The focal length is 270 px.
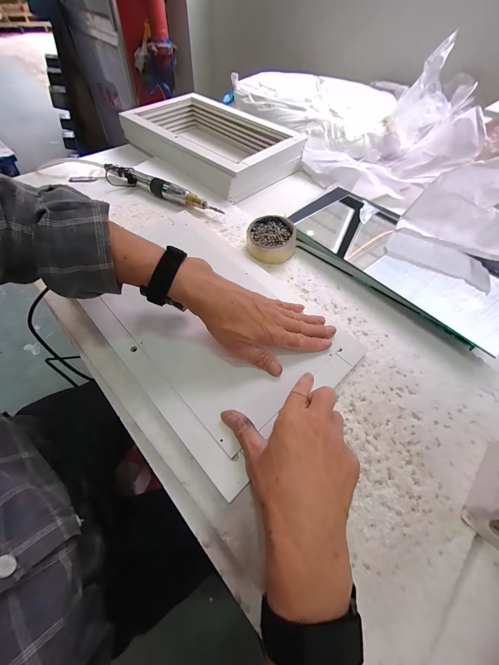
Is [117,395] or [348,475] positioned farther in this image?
[117,395]

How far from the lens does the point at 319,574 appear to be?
7.21 inches

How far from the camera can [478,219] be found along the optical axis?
1.716ft

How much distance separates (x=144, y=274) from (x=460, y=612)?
42.5 centimetres

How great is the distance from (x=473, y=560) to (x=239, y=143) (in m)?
0.94

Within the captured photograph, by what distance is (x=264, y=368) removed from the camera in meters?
0.34

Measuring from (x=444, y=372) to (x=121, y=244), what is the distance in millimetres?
432

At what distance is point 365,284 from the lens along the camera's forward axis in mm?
452

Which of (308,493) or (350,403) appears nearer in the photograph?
(308,493)

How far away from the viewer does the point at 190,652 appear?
753mm

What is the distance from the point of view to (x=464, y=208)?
20.71 inches

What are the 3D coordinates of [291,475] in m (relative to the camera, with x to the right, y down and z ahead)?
(0.032, 0.112, 0.218)

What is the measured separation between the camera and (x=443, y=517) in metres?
0.28

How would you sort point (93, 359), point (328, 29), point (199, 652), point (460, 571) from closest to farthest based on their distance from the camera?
point (460, 571), point (93, 359), point (199, 652), point (328, 29)

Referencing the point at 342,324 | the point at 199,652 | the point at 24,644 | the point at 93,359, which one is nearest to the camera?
the point at 24,644

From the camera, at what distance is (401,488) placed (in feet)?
0.97

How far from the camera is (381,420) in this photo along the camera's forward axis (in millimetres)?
332

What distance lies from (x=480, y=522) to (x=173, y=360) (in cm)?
36.4

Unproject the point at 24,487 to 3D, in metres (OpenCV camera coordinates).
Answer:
(-0.206, 0.141, 0.245)

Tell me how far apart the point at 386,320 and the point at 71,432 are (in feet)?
1.77

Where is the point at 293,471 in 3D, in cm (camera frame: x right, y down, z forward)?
(3.5, 11.0, 21.9)

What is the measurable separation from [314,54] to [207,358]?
1.60m

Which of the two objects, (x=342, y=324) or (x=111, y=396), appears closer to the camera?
(x=111, y=396)
